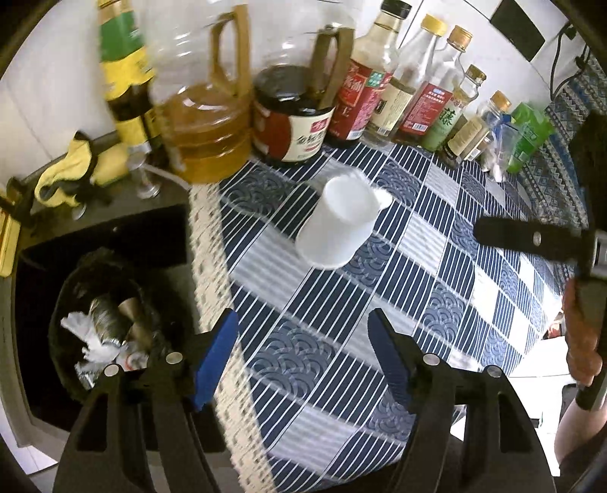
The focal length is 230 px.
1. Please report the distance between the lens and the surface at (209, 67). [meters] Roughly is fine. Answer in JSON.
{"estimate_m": 0.15}
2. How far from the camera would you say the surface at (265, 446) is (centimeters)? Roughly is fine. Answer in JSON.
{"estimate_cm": 18}
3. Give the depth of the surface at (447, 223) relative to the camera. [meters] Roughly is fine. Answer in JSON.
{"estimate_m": 0.33}
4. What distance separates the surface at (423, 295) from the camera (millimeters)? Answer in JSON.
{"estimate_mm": 277}
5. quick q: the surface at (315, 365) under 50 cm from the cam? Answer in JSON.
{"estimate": true}
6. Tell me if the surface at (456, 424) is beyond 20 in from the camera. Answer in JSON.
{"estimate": false}
